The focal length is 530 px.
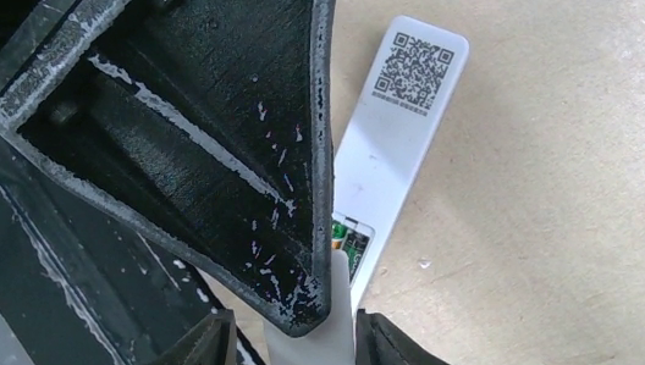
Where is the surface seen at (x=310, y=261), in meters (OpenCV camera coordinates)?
(-0.003, 0.018, 0.119)

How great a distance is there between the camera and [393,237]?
0.252 metres

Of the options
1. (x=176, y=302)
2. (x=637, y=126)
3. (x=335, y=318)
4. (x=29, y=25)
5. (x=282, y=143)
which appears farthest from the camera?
(x=176, y=302)

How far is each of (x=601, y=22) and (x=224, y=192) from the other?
7.66 inches

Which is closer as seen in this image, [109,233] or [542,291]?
[542,291]

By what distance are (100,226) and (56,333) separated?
0.067m

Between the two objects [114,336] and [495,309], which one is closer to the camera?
[495,309]

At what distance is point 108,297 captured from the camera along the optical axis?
0.923 feet

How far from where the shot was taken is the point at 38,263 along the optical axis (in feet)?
0.938

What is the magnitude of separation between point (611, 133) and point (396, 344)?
0.174m

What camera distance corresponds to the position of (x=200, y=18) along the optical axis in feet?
0.329

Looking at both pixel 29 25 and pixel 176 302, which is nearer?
pixel 29 25

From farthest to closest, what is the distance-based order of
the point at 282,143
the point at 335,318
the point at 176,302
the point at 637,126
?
the point at 176,302
the point at 637,126
the point at 335,318
the point at 282,143

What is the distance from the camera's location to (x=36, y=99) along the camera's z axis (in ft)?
0.297

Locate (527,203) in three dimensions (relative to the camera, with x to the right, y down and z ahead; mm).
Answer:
(91, 10, 239)

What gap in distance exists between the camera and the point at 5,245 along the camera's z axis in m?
0.290

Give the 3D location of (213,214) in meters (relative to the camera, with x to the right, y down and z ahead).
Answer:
(-0.024, 0.007, 0.114)

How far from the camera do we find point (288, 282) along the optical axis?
0.395ft

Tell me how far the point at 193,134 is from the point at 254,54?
2.0 cm

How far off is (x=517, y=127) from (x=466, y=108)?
0.024 metres

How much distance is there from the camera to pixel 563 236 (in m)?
0.236

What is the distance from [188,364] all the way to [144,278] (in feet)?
0.656

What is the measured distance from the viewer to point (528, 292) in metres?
0.240
